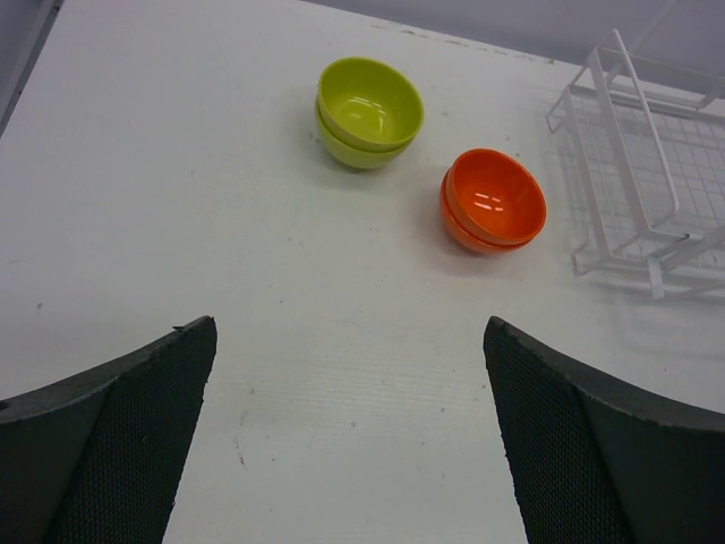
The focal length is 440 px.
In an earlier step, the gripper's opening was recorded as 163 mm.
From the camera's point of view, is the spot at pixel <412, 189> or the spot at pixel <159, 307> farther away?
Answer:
the spot at pixel <412, 189>
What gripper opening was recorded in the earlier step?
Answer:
163 mm
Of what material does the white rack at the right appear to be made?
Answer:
Coated metal wire
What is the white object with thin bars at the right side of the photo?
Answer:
A wire rack
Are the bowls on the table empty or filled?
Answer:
Empty
